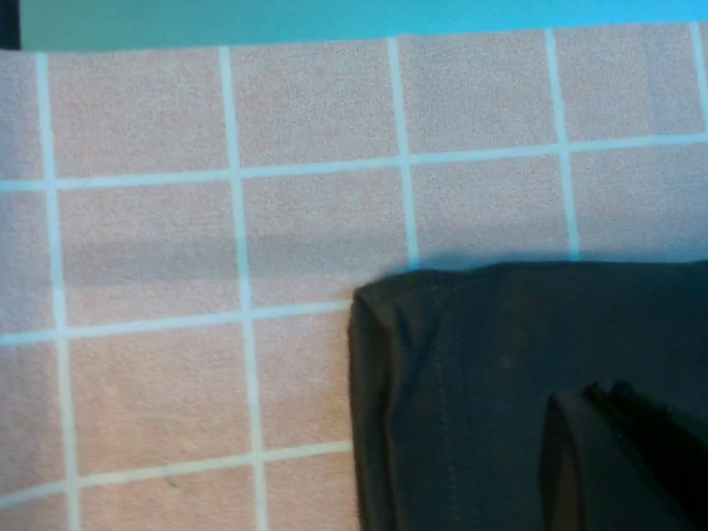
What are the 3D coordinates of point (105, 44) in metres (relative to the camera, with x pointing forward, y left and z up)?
(0.184, 0.068, 0.061)

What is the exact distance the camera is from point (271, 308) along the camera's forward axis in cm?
18.7

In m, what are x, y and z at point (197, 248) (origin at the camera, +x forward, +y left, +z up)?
(0.183, 0.043, 0.005)

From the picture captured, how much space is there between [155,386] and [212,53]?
94mm

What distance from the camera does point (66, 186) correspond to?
0.579 feet

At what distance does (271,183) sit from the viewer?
0.19 m

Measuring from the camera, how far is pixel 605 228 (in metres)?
0.20

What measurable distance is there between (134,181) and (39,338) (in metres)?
0.05

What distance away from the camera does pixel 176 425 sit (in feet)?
0.59

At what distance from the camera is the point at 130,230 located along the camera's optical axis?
180 millimetres

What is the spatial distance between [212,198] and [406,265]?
0.192ft

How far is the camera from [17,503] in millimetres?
170

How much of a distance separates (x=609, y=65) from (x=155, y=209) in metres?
0.14

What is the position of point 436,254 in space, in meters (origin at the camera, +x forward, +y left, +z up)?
(0.195, -0.024, 0.003)

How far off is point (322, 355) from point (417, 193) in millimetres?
55

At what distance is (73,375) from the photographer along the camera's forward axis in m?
0.17

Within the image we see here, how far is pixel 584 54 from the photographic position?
0.21 m

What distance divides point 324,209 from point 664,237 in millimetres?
105
